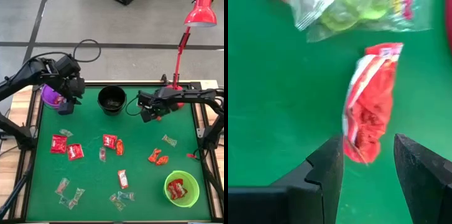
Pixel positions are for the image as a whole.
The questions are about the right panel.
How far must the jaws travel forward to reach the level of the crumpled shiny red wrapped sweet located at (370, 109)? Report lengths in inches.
Approx. 1 inch.
